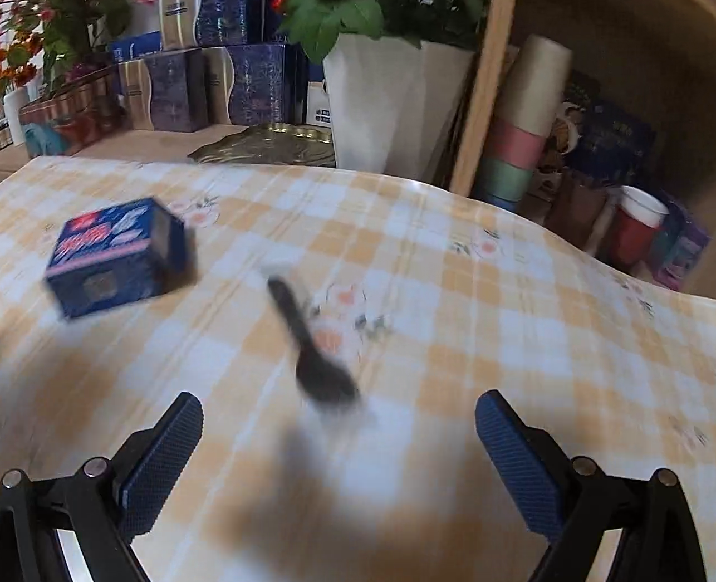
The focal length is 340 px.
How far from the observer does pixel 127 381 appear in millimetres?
158

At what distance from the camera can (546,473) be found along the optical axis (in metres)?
0.063

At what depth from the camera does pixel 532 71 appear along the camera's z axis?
25.4 centimetres

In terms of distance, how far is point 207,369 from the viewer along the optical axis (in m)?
0.175

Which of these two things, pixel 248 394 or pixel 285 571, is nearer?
pixel 285 571

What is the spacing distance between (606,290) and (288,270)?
0.307 meters

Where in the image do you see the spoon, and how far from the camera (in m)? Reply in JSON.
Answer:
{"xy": [310, 342], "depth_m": 0.200}

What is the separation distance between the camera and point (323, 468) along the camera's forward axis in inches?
5.73

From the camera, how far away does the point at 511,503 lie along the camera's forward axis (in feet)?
0.451

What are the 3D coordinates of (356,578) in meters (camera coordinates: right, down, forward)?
(0.001, 0.122, 0.107)

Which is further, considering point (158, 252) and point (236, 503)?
point (158, 252)

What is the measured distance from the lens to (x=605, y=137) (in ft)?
1.418

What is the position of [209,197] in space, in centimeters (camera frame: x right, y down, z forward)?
(-14.6, -9.4, 30.9)

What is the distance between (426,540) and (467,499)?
0.030m

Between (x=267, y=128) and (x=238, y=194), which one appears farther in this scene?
(x=267, y=128)

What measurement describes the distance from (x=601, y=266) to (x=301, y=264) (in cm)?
32.6

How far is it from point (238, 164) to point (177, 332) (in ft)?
0.829

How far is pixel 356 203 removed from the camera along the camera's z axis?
31.9 centimetres
